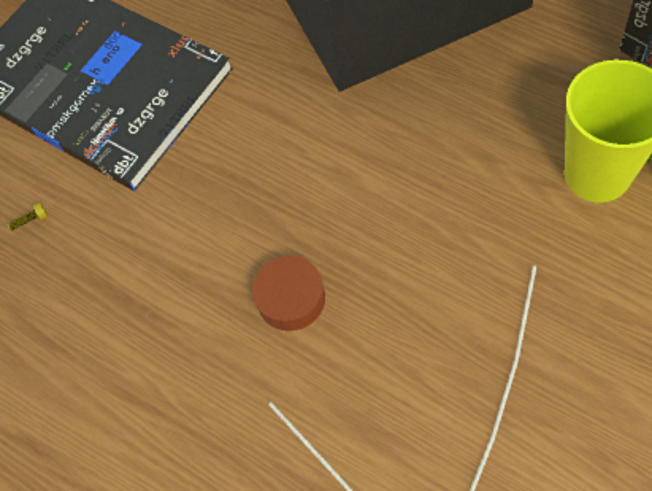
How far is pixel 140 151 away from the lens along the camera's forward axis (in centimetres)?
80.8

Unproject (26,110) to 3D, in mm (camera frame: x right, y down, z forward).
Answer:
(-278, -125, 842)

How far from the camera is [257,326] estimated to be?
0.74m

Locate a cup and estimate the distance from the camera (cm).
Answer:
[617, 118], 74.0 cm

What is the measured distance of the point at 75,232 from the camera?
31.32 inches

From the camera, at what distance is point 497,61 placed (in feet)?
2.72

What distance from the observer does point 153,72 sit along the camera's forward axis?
2.775 feet

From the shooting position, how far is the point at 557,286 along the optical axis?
0.73 meters

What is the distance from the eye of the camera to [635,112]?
72.4 centimetres

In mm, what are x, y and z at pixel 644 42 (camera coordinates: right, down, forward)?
(277, -176, 789)

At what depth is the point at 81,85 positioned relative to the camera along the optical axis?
0.85 metres
